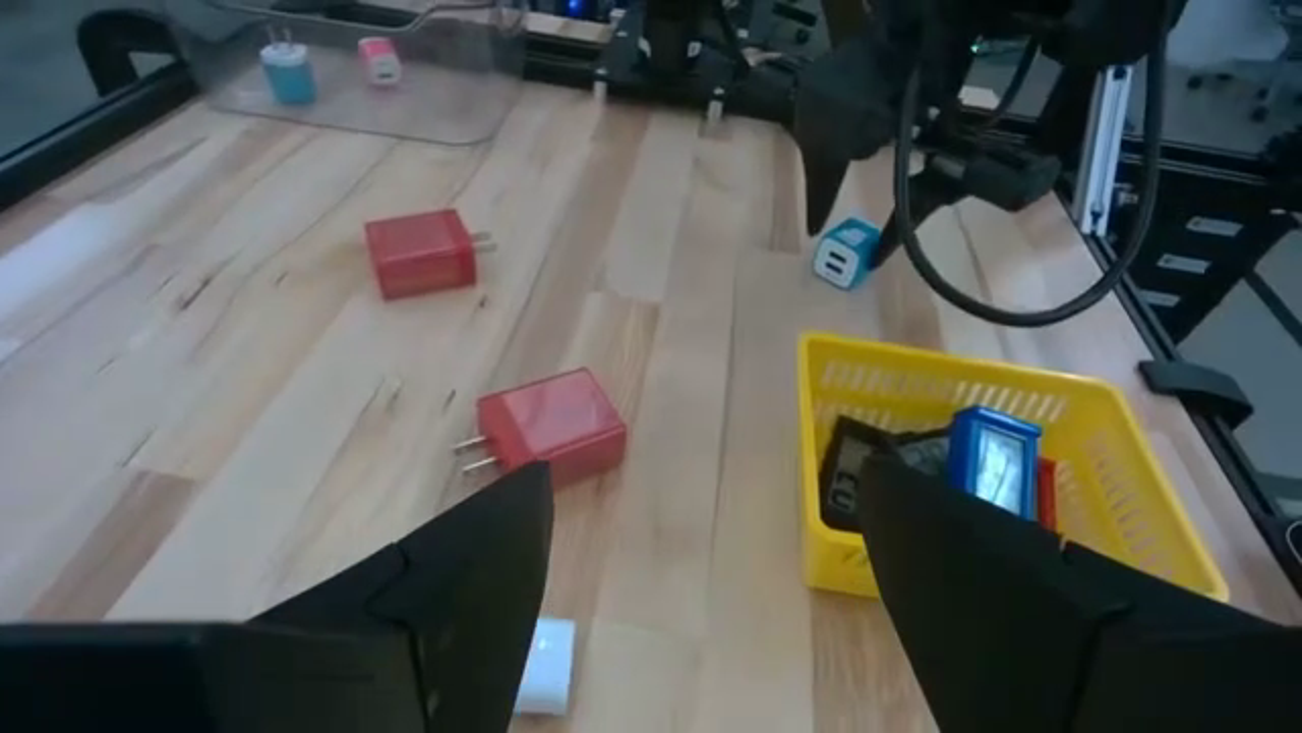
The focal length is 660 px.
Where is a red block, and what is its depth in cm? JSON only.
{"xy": [422, 243], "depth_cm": 38.1}
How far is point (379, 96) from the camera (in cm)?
50.1
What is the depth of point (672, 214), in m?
0.485
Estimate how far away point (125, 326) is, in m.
0.346
